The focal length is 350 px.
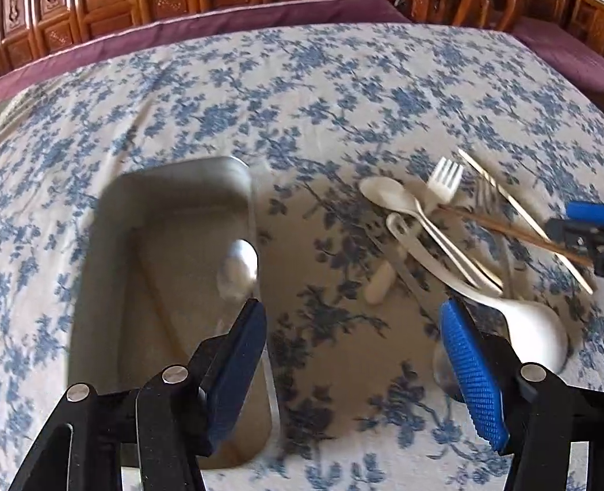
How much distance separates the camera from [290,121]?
1.206ft

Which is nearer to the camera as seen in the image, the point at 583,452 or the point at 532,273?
the point at 583,452

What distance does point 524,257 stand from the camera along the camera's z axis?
251 mm

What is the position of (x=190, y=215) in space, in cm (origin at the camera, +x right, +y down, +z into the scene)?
(-9.5, -2.4, 28.9)

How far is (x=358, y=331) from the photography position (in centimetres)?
22.8

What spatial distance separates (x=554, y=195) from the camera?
288 millimetres

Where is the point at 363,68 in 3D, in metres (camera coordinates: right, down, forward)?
(0.080, -0.244, 0.440)

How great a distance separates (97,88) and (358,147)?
43.8 centimetres

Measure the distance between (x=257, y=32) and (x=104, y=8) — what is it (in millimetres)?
882

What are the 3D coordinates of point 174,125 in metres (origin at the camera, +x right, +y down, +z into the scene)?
(-0.152, -0.135, 0.378)

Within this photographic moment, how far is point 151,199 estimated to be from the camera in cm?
27.2

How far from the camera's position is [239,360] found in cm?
9.1

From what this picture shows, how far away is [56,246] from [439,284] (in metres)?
0.342

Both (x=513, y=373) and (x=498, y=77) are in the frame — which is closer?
(x=513, y=373)

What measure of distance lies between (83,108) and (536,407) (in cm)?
58.2

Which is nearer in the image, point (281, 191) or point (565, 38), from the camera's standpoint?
point (281, 191)

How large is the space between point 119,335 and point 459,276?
0.845 ft

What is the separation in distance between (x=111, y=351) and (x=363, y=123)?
1.058ft

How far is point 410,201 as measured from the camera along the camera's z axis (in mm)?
270

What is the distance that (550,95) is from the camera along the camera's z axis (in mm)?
410

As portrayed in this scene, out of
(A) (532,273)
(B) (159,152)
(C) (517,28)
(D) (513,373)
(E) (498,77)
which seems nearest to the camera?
(D) (513,373)

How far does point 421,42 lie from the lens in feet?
1.651

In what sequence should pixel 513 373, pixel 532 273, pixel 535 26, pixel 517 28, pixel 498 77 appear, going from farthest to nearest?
pixel 535 26
pixel 517 28
pixel 498 77
pixel 532 273
pixel 513 373
